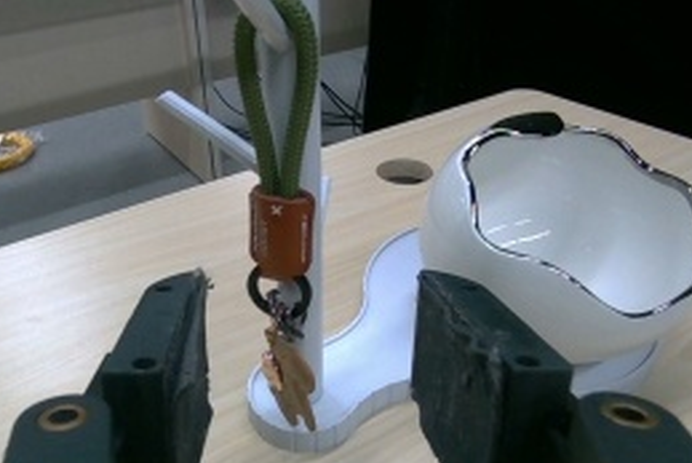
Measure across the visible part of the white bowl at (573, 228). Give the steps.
True size ≈ 12.5 cm
Edges: (451, 155), (688, 311)
Size in pixels = √((688 - 451)² + (311 - 155)²) = 284 px
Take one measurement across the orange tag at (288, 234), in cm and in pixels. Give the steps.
True size ≈ 2.3 cm
Edges: (249, 234), (311, 234)
Size in pixels = 311 - 249 = 62 px
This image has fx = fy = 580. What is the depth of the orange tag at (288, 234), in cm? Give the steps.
Distance from the camera = focal length · true size / size in pixels = 580 · 2.3 / 62 = 21.5 cm
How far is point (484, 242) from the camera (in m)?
0.259
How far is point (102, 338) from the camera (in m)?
0.360
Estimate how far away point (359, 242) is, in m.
0.429
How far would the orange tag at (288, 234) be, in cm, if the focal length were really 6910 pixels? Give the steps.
Distance from the camera = focal length · true size / size in pixels = 6910 · 2.3 / 62 = 256.3 cm
